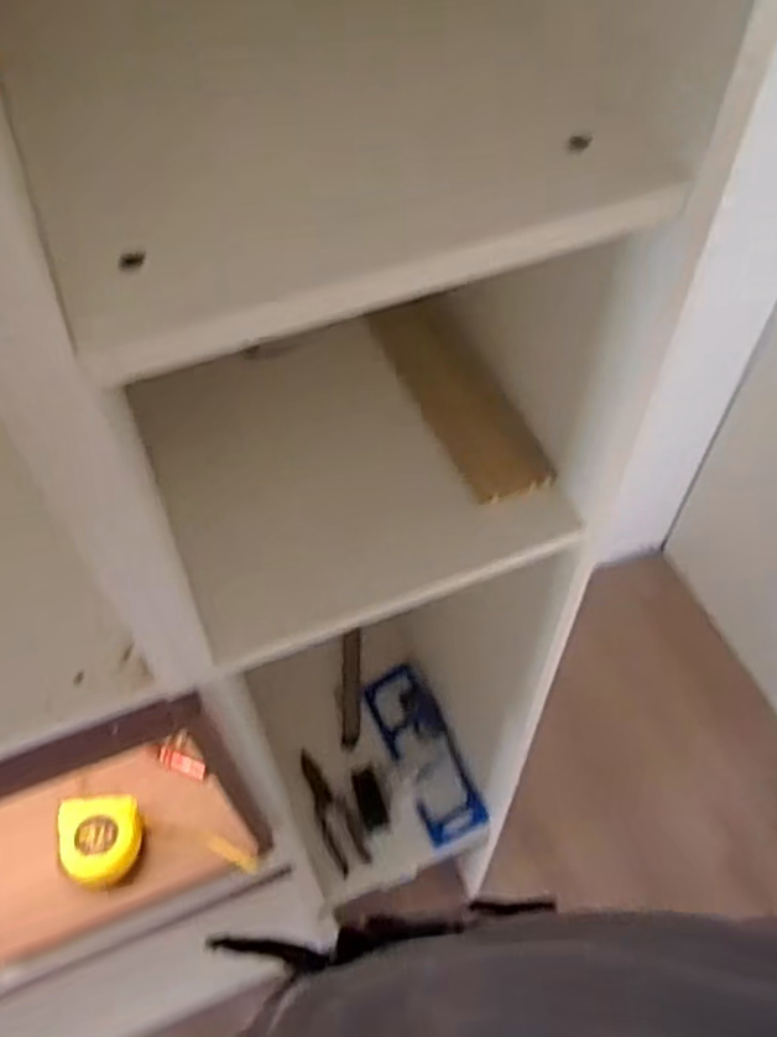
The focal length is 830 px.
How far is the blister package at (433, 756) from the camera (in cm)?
134.0
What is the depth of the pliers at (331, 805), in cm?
131.1
